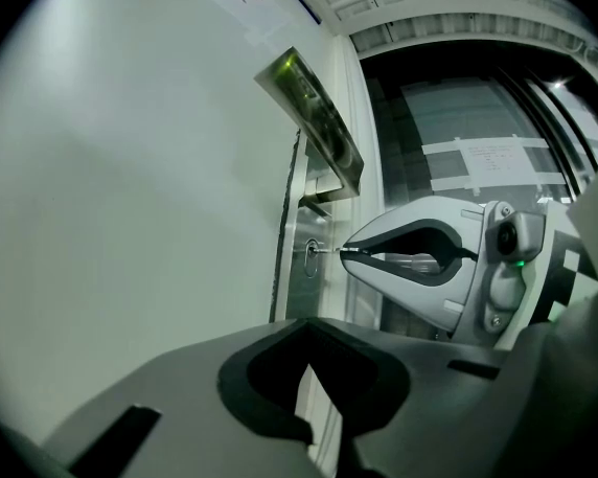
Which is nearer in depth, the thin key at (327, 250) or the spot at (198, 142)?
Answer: spot at (198, 142)
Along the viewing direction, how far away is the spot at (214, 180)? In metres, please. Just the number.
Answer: 0.094
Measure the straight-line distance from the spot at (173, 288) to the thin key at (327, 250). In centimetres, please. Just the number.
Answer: 14.6
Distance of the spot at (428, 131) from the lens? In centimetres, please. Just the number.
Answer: 50.7
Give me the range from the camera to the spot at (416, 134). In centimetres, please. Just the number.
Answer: 53.4
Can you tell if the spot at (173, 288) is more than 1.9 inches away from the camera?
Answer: yes
